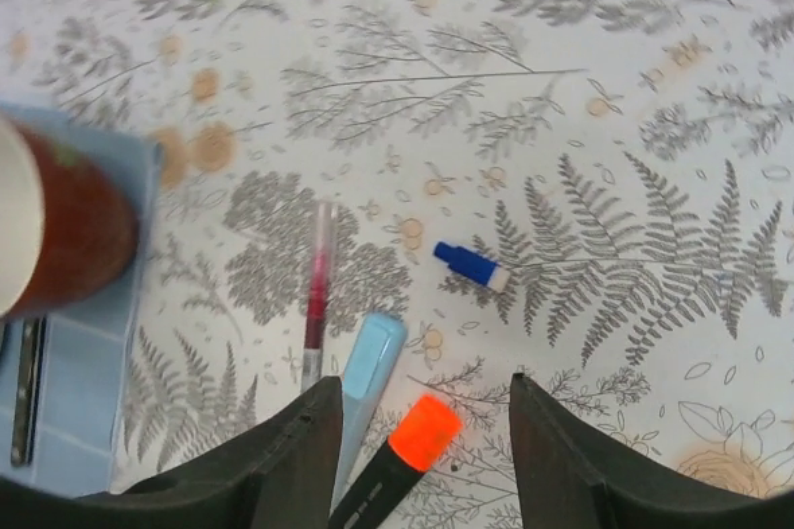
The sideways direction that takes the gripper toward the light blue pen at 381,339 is left.
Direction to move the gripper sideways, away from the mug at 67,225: right.
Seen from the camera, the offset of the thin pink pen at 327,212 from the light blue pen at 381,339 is 3.2 cm to the left, 7.0 cm up and 2.1 cm forward.
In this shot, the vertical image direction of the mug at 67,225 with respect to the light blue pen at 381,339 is up.
